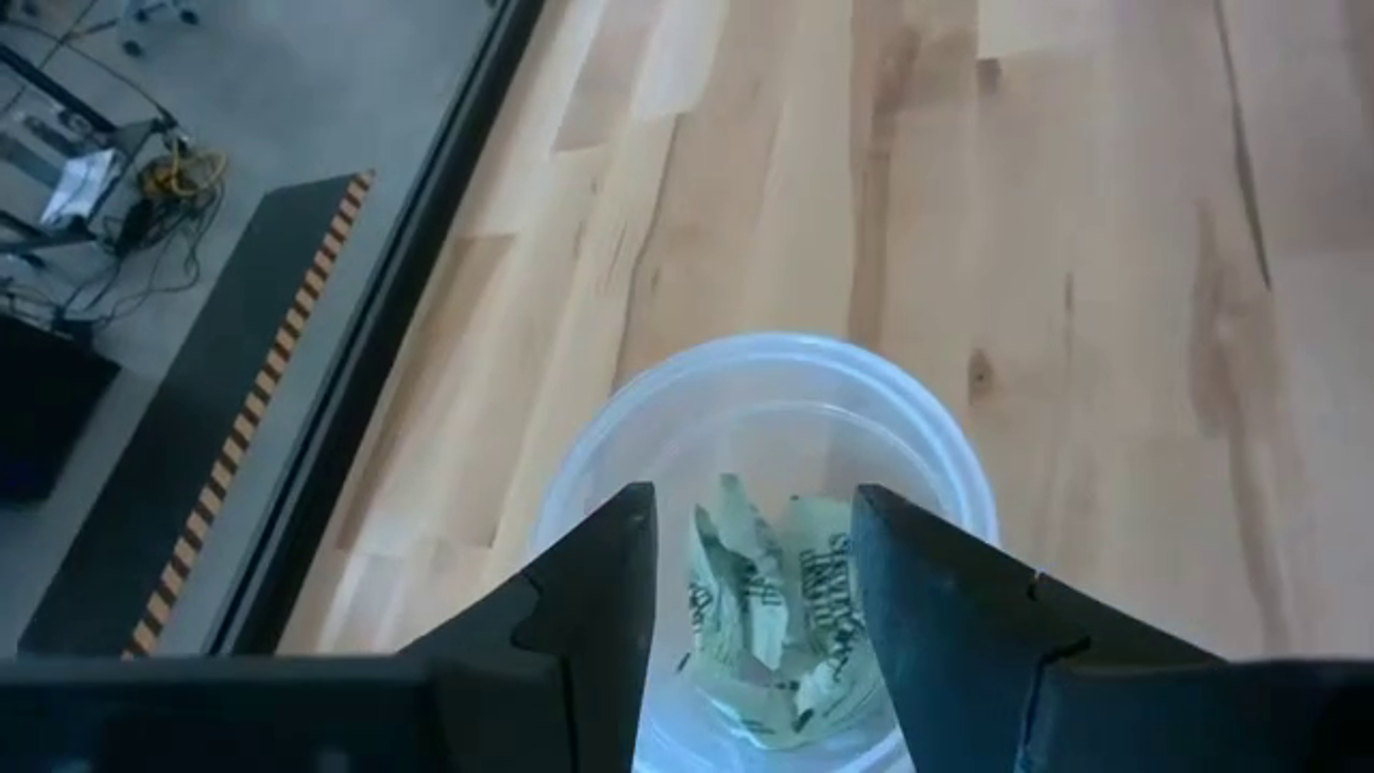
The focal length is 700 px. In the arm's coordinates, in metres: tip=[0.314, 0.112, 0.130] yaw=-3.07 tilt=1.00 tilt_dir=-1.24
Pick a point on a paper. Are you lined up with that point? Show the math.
Paper: pixel (784, 664)
Spot straight below the gripper: (884, 678)
Gap right in the picture ≈ -0.022 m
Gap up in the picture ≈ 0.000 m
Picture right, in the arm's axes = (cos(yaw), sin(yaw)) = (cos(-3.07), sin(-3.07)) = (-0.997, -0.072)
Picture up, in the arm's axes = (-sin(yaw), cos(yaw)) = (0.072, -0.997)
Move = gap right × picture right + gap up × picture up = -0.022 × (-0.997, -0.072) + 0.000 × (0.072, -0.997) = (0.022, 0.002) m
New position = tip + move = (0.314, 0.112) + (0.022, 0.002) = (0.336, 0.114) m
Distance to move = √(0.022² + 0.002²) = 0.022 m
Lined up (within 0.02 m)? 0.022 ≥ 0.02, so no
